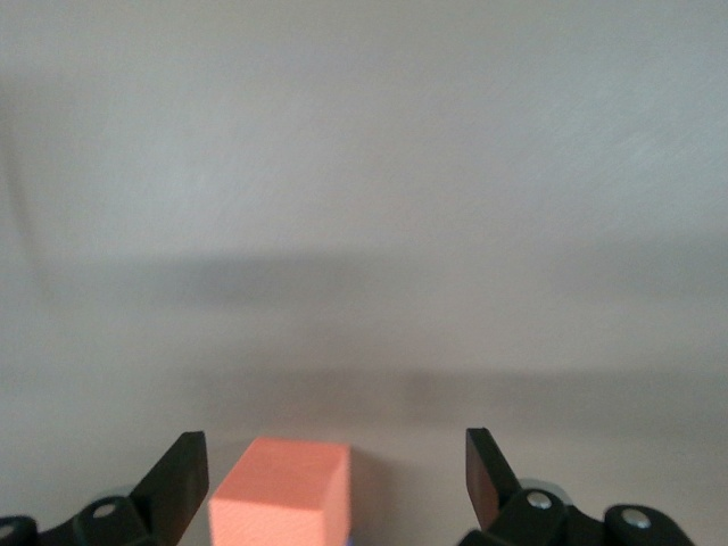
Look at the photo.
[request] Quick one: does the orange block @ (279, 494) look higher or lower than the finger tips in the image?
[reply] Lower
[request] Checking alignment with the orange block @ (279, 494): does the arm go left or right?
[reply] Left
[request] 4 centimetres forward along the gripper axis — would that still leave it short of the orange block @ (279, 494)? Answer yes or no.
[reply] Yes
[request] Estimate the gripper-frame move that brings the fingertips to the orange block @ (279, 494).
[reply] Left: 3.3 centimetres, down: 5.9 centimetres, forward: 5.3 centimetres
